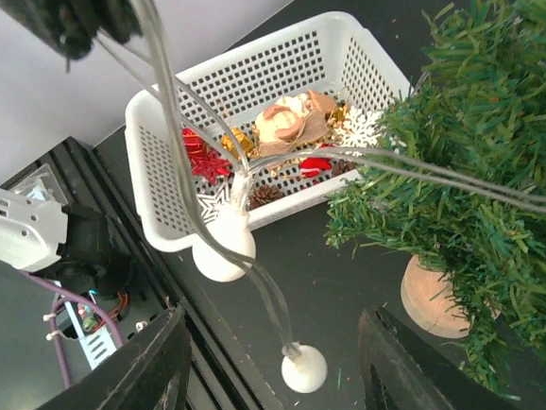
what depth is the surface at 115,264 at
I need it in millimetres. 474 mm from the camera.
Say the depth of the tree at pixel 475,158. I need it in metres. Somewhere near 0.158 m.
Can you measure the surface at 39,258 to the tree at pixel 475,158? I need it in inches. Straight line: 15.2 in.
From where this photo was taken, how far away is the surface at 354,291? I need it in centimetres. Approximately 44.9 cm.
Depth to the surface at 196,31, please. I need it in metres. Its depth is about 0.683 m.
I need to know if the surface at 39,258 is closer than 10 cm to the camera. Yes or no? no
